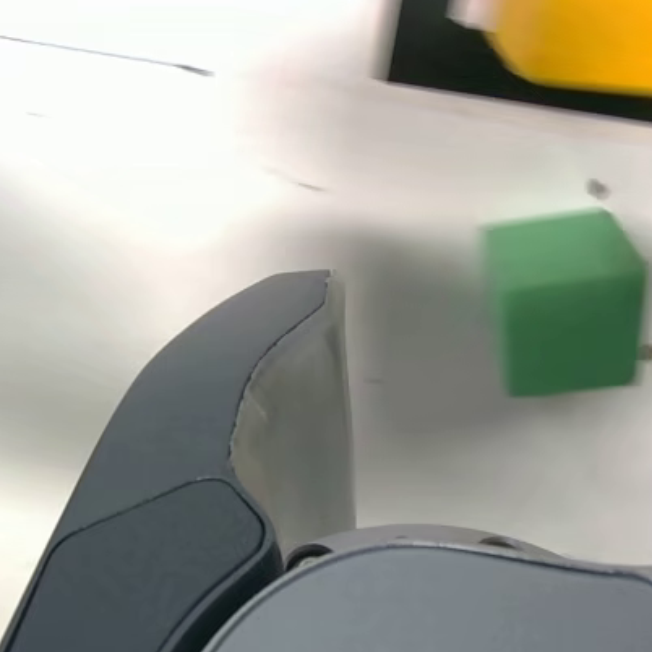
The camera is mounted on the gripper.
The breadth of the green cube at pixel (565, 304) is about 4.1 cm.
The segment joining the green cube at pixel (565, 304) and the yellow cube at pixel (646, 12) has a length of 9.4 cm.
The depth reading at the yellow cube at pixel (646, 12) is 9.3 cm.
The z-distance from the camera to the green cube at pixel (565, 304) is 17.7 cm.
